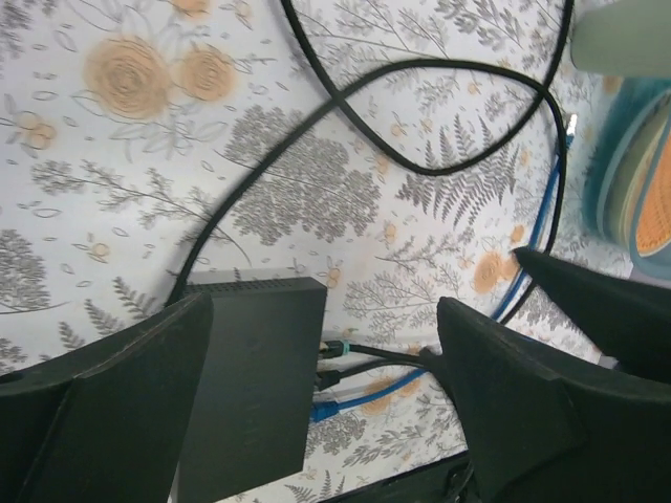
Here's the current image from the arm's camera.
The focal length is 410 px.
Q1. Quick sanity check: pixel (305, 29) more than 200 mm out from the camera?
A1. yes

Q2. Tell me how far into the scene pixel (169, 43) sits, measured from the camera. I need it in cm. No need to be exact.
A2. Roughly 22 cm.

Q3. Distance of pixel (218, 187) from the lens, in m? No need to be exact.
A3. Estimated at 0.25 m.

